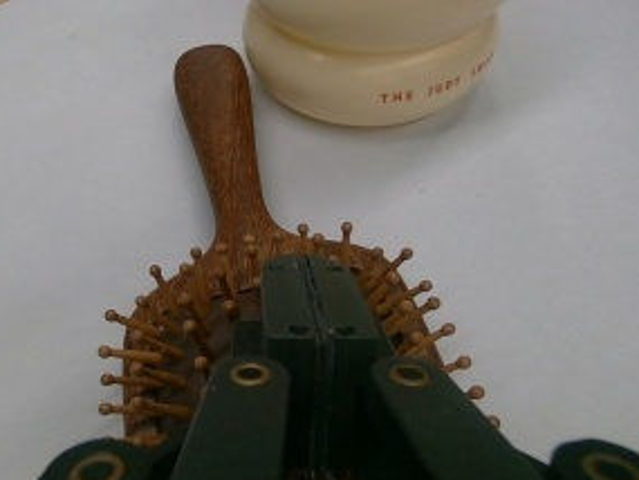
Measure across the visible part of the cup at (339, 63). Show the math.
Real span ≈ 8.9 cm
Endpoints: (252, 63), (487, 63)
Apparent span = 487 - 252 = 235 px
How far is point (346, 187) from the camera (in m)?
0.18
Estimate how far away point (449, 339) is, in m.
0.14
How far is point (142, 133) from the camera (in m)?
0.20
